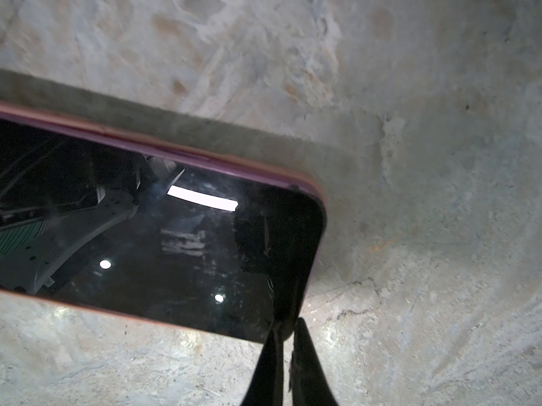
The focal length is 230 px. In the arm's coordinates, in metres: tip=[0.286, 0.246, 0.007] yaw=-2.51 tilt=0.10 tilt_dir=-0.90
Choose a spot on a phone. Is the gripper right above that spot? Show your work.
Phone: at (101, 219)
Going straight down, the gripper lands at: (283, 309)
Gap right in the image ≈ -0.068 m
Gap up in the image ≈ 0.044 m
Image right, in the arm's axes = (cos(yaw), sin(yaw)) = (cos(-2.51), sin(-2.51)) = (-0.807, -0.590)
Image up, in the arm's axes = (-sin(yaw), cos(yaw)) = (0.590, -0.807)
Move = gap right × image right + gap up × image up = -0.068 × (-0.807, -0.590) + 0.044 × (0.590, -0.807) = (0.081, 0.005) m
Goal = tip + move = (0.286, 0.246) + (0.081, 0.005) = (0.367, 0.251) m
Distance to move = √(0.081² + 0.005²) = 0.081 m
Lined up (within 0.02 m)? 0.081 ≥ 0.02, so no
